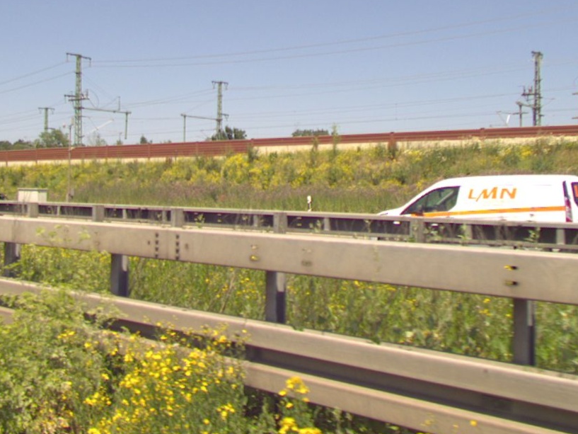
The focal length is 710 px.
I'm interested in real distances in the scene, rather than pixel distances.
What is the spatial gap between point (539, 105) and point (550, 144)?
4451 centimetres

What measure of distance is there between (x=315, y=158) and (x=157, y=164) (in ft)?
50.8

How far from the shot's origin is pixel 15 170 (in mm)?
58267

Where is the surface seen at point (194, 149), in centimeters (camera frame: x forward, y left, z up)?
(4799, 659, 451)

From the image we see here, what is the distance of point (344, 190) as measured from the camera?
34806 millimetres

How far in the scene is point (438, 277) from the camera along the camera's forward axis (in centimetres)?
1243

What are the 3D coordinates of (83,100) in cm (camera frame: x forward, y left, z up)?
(7317, 2208, 1209)

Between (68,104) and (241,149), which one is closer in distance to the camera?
(241,149)

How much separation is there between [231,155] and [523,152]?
18267 millimetres

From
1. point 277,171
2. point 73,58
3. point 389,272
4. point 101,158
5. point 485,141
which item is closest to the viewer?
point 389,272

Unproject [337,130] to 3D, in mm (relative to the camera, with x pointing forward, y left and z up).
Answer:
(39487, -2659, 4684)

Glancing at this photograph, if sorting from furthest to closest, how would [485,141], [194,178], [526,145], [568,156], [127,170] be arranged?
[127,170]
[194,178]
[485,141]
[526,145]
[568,156]

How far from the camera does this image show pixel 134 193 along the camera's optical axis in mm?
41347

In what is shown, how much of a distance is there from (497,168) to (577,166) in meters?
3.26

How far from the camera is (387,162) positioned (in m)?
36.7

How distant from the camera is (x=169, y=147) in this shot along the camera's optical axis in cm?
4938

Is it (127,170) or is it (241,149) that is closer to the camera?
(241,149)

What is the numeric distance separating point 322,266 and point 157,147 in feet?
126

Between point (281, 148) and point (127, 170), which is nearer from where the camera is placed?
point (281, 148)

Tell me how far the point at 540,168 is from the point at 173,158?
26.5 meters

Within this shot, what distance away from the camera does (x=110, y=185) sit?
47.3 m

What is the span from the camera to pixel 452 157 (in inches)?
1332

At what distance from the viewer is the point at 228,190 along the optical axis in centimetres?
3740
